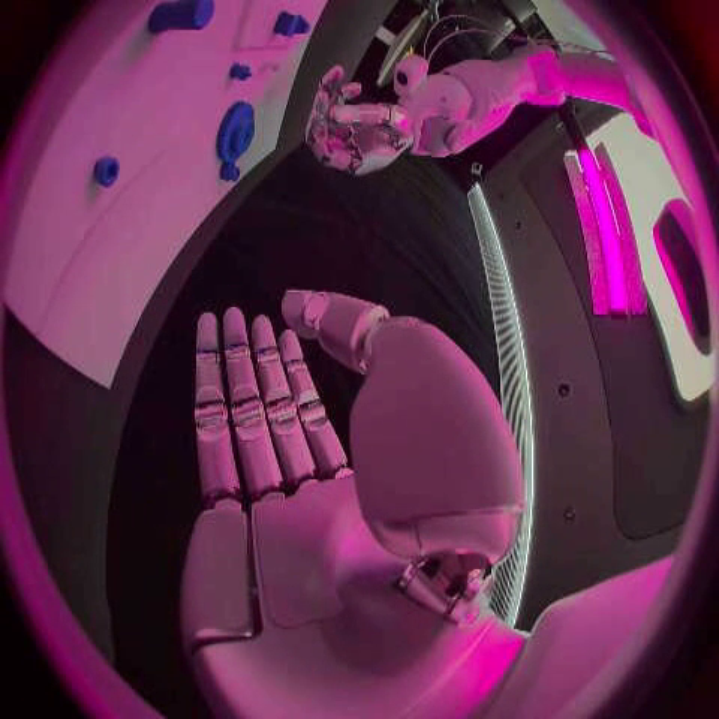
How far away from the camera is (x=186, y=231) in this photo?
0.541 ft

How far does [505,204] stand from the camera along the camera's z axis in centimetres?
165.7

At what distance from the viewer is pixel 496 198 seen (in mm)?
1789

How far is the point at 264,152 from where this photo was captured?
9.76 inches
